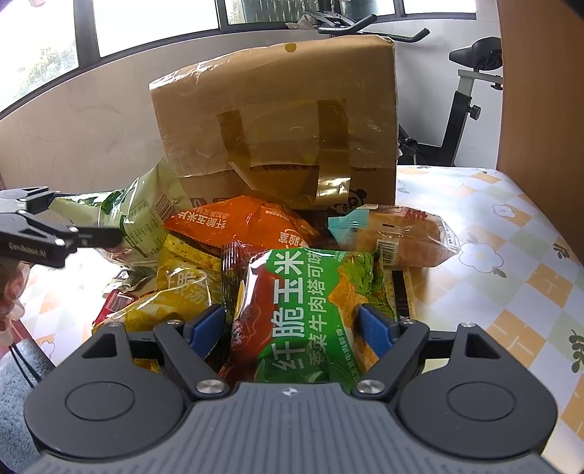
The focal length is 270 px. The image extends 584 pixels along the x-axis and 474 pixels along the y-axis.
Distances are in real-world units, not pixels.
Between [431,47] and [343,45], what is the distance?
3.849ft

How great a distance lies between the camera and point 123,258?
22.9 centimetres

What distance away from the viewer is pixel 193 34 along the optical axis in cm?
104.6

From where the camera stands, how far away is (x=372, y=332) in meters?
0.106

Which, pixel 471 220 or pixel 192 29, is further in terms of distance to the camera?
pixel 192 29

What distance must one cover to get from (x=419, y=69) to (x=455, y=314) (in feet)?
4.266

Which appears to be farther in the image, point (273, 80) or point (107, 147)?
point (107, 147)

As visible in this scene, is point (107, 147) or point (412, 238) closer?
point (412, 238)

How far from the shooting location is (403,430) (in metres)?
0.041

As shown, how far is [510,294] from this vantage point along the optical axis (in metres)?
0.203

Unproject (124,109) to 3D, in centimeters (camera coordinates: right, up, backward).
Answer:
(-74.6, 61.2, -95.0)

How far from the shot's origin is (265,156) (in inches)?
11.37

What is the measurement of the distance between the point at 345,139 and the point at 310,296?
0.627 ft

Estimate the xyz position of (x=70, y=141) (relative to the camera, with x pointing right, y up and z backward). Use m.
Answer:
(-0.986, 0.466, -0.860)

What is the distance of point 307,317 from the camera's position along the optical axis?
0.111 metres

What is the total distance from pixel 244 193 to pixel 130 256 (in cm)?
15.7

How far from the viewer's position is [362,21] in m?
0.682

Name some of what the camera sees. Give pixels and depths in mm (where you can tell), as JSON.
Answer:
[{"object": "clear wrapped bread", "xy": [405, 237]}, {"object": "checked flower cloth", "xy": [511, 263], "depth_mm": 236}, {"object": "exercise bike", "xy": [464, 84], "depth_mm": 673}, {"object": "yellow bag", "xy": [175, 288]}, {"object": "taped cardboard box", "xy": [277, 120], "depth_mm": 259}, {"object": "orange bag", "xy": [234, 226], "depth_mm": 213}]
